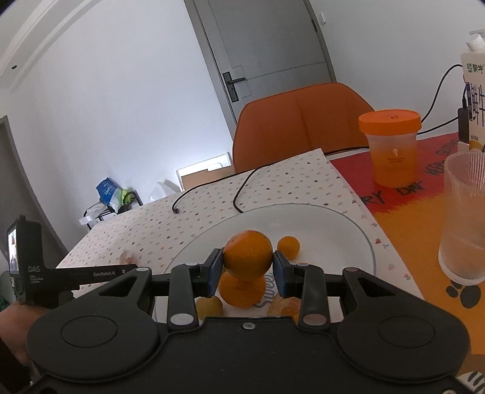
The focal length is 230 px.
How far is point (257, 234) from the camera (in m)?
0.14
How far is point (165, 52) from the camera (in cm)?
135.6
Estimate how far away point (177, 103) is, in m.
1.54
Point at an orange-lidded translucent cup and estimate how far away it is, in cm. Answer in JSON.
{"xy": [391, 148], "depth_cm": 26.6}
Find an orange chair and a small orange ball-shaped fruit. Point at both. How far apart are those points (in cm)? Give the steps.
Orange chair: pixel (300, 121), depth ≈ 67.3 cm
Small orange ball-shaped fruit: pixel (289, 247), depth ≈ 22.7 cm
Difference in the image plane ≈ 32.3 cm
Depth difference = 67.3 − 22.7 = 44.6 cm
Distance = √(difference in the image plane² + depth difference²) = √(32.3² + 44.6²) = 55.1 cm
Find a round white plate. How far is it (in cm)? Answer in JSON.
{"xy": [349, 233], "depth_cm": 19.8}
